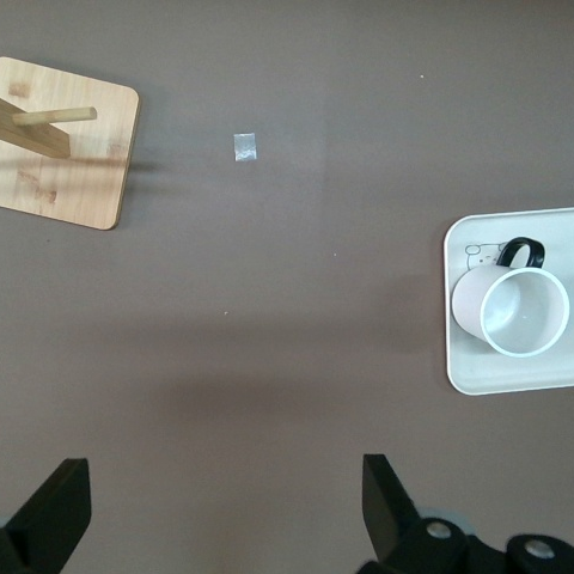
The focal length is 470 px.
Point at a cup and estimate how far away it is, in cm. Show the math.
Position in the image: (513, 307)
Edges: (486, 265), (547, 348)
Apparent size = sqrt((547 - 486)**2 + (348 - 265)**2) = 103 px
True size ~ 11.2 cm
Depth = focal length * true size / apparent size = 470 * 11.2 / 103 = 51.1 cm
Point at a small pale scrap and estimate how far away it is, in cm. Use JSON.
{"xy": [245, 148], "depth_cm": 52.8}
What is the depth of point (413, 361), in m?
0.569
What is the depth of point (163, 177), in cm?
53.0
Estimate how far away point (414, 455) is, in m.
0.584
